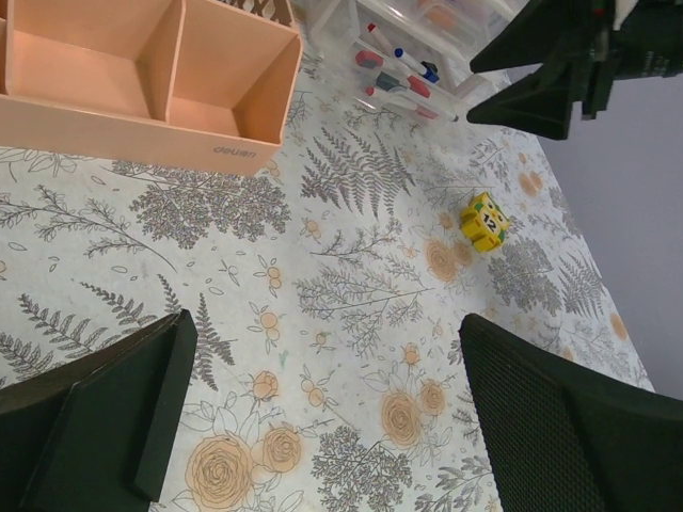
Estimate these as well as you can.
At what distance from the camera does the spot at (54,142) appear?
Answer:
Around 26.1 cm
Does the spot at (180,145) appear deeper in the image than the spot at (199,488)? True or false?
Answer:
True
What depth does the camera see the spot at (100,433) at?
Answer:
Around 8.7 cm
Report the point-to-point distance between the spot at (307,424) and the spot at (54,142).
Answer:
Around 23.0 cm
